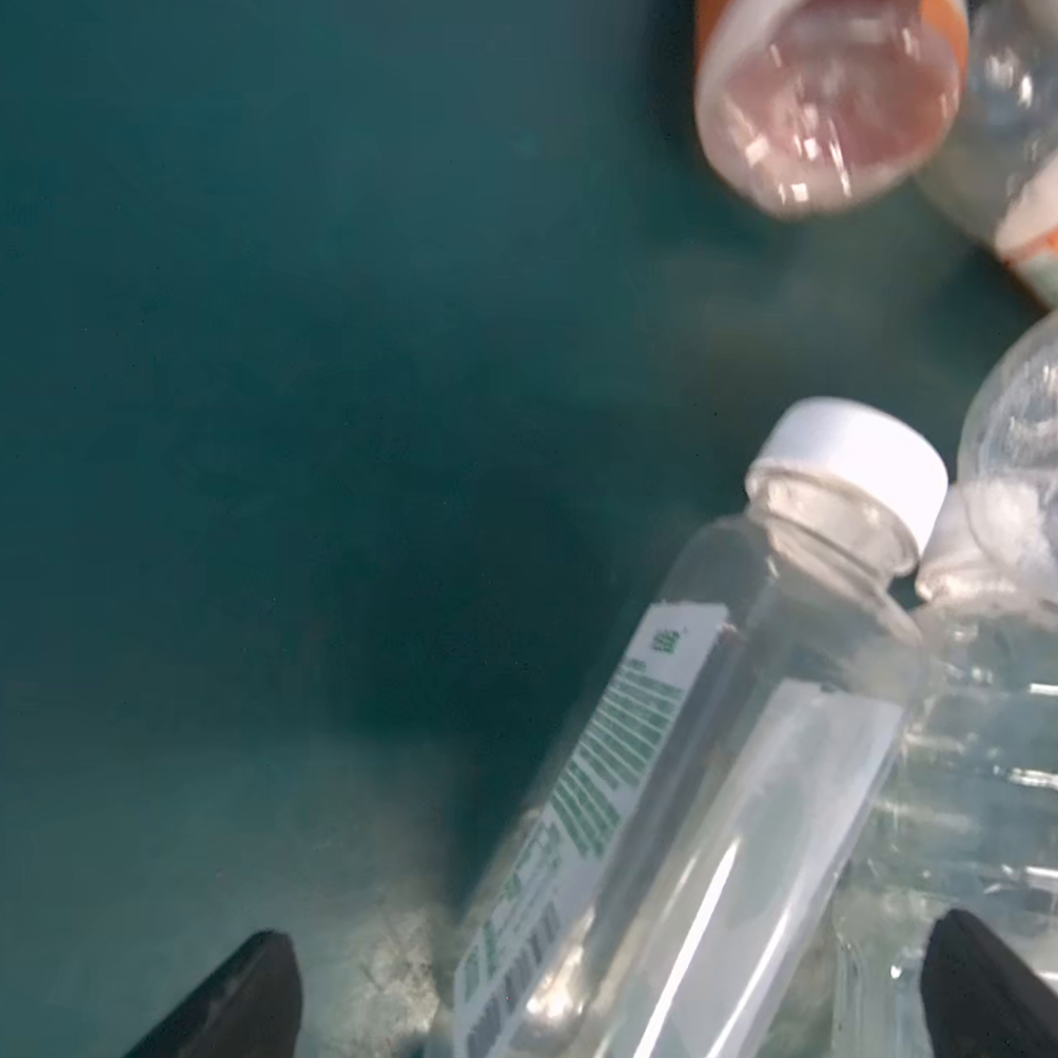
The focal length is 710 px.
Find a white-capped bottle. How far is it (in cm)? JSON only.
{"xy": [658, 880], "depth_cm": 12.3}
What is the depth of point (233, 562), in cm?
16.2
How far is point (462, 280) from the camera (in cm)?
17.6
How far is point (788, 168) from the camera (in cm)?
16.0
